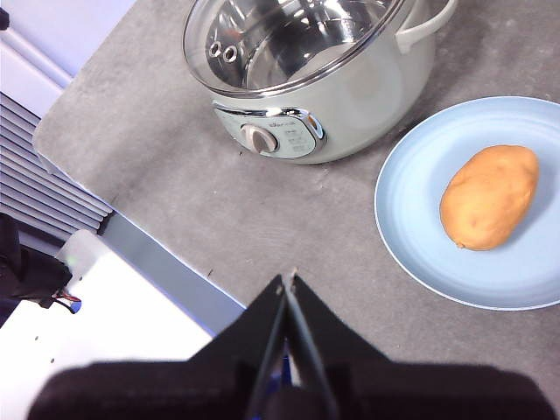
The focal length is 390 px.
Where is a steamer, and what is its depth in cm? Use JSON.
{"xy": [350, 97], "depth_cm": 35.2}
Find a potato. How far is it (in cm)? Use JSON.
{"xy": [489, 197], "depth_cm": 30.6}
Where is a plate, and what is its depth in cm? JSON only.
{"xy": [411, 237], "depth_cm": 37.1}
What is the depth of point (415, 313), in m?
0.35
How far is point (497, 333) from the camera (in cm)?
31.8
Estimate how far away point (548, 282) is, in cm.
31.3
